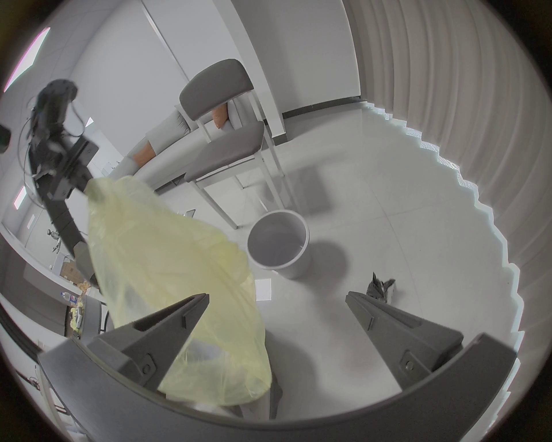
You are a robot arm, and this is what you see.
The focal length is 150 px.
Judging from the image, how far is point (x=382, y=131) from point (x=328, y=314) (inches)? Round it.
Answer:
57 inches.
How much distance separates the camera from point (x=279, y=87) (inches)? Round it.
Answer:
57 inches.
Estimate depth: point (x=325, y=350). Measure in inches. Round it.
Answer:
17 inches.
Which of point (x=328, y=314) or point (x=371, y=133) is the shorter distance from the camera?
Answer:
Point (x=328, y=314).
Depth-wise, which is further back, point (x=251, y=190) or point (x=345, y=250)?
Answer:
Point (x=251, y=190).
